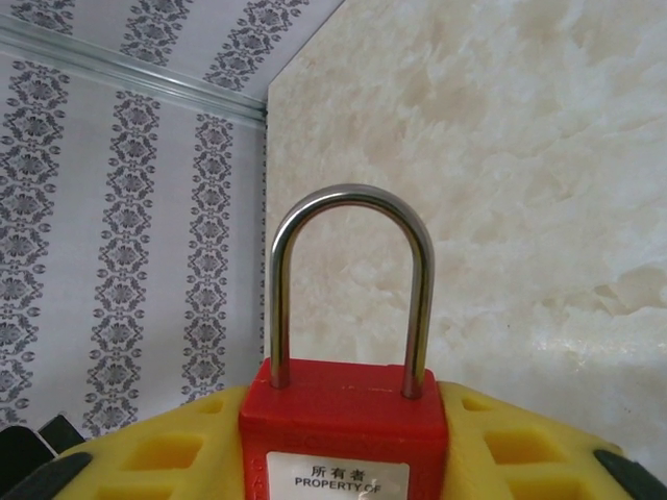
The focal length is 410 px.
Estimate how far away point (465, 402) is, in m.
0.082
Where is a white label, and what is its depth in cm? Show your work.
Location: (297, 476)
Endpoints: (268, 476), (409, 476)
Span in pixels = 409 − 268 = 141 px
True span ≈ 2.7 cm
Distance = focal length × true span / span in pixels = 410 × 2.7 / 141 = 7.9 cm
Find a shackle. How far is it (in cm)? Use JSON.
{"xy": [360, 195], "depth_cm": 7.5}
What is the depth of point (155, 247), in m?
0.665
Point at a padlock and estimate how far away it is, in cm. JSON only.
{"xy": [331, 429], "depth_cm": 7.4}
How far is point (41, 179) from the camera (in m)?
0.589
